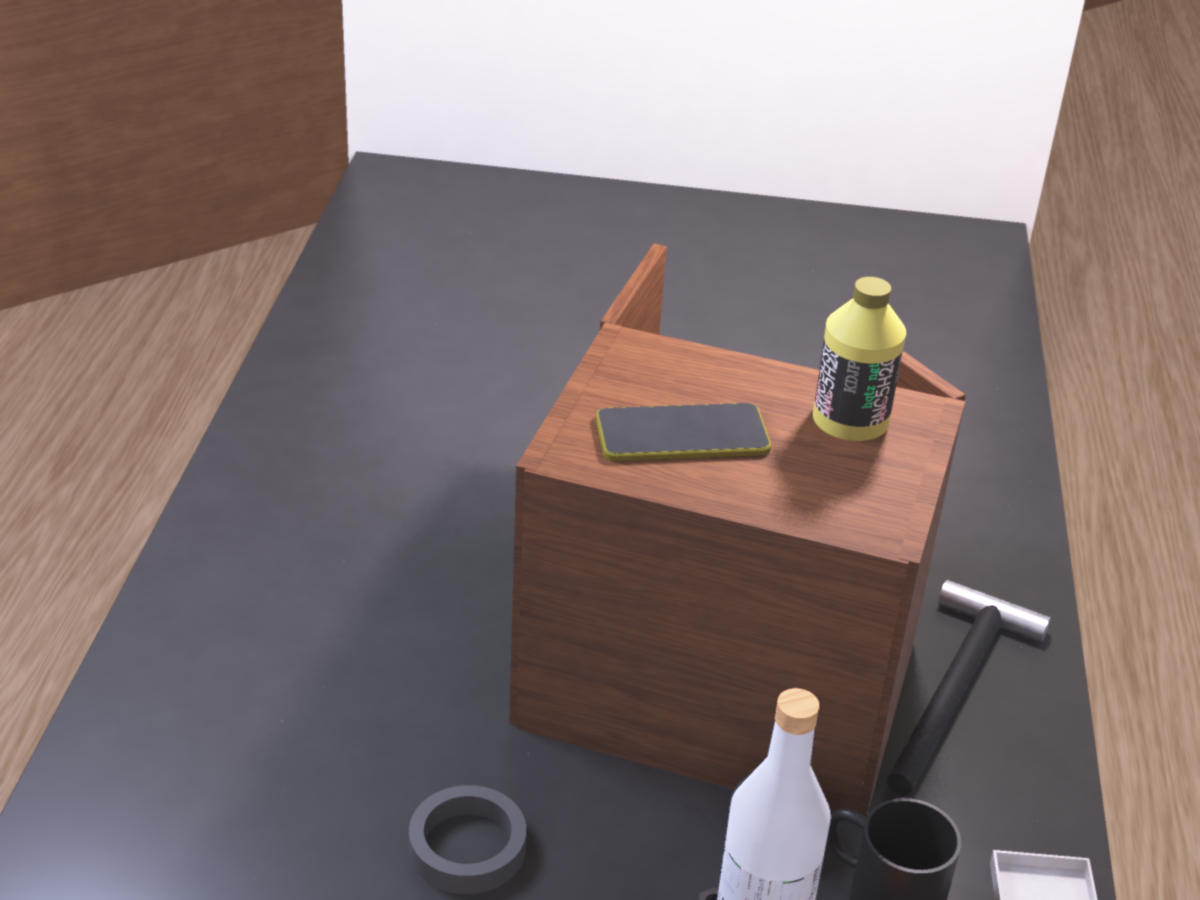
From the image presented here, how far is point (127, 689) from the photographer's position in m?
1.659

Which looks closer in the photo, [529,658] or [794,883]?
[794,883]

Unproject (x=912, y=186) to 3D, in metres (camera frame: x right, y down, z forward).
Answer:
(0.442, -0.373, 2.475)

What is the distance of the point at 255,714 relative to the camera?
5.385 ft

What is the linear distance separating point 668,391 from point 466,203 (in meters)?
0.963

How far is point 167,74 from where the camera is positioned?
11.721 ft

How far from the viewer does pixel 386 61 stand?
2467mm

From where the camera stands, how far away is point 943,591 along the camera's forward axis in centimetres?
179.8

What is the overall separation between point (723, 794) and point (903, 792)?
0.541 feet

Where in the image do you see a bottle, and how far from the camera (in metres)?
(860,364), 1.472 metres

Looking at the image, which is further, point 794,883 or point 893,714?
point 893,714

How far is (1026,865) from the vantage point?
153.8 centimetres

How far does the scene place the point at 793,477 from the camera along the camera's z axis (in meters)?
1.473

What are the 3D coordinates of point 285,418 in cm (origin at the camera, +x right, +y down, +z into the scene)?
(-36.3, -3.6, 202.0)

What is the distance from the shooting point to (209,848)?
1511 mm

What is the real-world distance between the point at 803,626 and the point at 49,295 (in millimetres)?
2629

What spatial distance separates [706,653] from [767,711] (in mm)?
77

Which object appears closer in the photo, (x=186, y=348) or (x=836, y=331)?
(x=836, y=331)

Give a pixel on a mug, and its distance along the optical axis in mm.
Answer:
[905,846], 1512 mm
